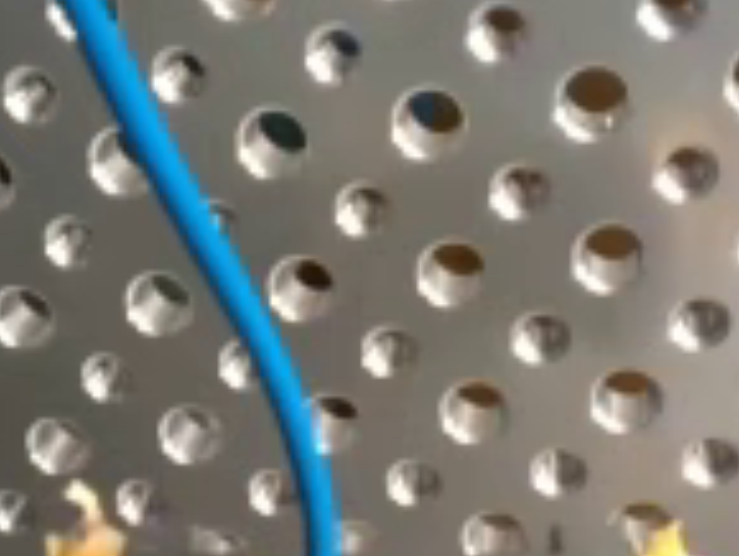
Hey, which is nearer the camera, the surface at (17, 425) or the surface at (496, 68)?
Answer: the surface at (496, 68)
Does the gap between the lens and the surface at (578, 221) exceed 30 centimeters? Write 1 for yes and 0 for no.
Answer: 0
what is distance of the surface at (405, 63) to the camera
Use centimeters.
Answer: 18.8 centimeters
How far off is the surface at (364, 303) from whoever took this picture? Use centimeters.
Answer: 20.1 centimeters
